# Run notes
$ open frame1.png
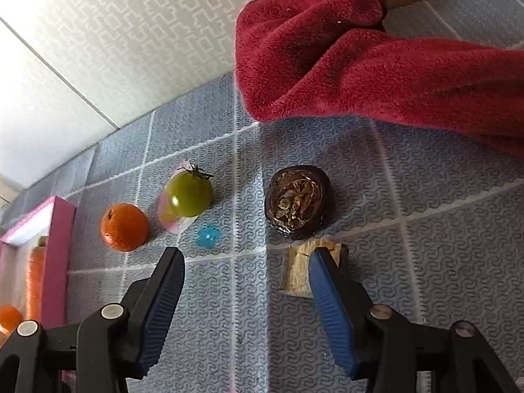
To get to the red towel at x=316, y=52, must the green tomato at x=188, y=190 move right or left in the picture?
right
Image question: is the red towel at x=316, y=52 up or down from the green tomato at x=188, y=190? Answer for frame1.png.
up
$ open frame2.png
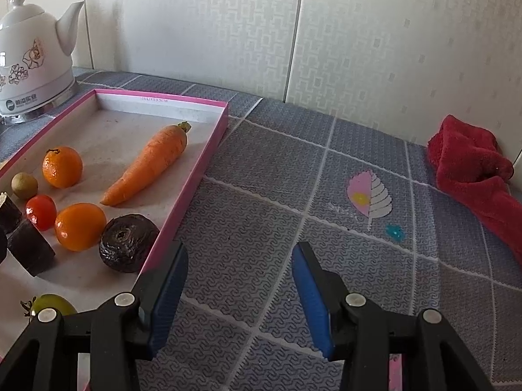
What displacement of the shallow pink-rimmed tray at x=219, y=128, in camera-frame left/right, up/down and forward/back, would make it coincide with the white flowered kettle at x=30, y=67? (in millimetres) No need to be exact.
left by 270, up by 104, forward by 7
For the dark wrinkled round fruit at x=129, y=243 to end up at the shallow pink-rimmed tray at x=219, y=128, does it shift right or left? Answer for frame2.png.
right
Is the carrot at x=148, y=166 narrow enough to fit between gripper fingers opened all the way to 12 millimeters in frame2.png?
no
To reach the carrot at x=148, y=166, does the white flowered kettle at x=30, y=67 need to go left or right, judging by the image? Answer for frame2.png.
right
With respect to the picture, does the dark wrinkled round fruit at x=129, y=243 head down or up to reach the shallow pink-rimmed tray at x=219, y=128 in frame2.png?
up
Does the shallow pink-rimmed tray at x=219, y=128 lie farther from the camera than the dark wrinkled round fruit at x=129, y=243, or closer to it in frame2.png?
farther
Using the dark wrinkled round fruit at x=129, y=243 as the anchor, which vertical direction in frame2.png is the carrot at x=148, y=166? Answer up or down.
up
